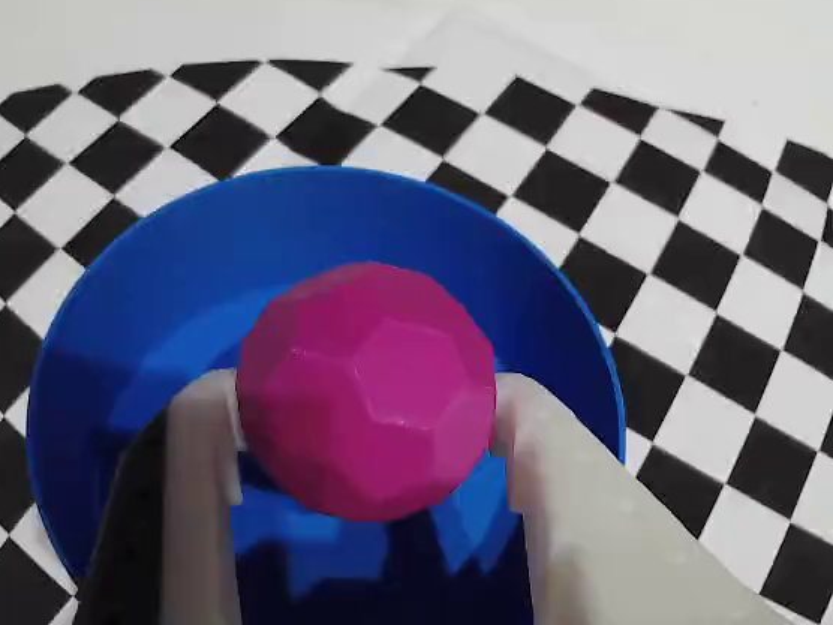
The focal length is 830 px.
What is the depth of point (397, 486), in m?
0.106
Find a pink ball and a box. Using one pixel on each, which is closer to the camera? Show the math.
Pink ball: at (369, 388), depth ≈ 10.4 cm
Box: at (307, 228), depth ≈ 16.9 cm
Depths: 10.4 < 16.9
Closer: pink ball
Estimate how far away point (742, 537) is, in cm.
15.7
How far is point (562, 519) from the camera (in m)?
0.087
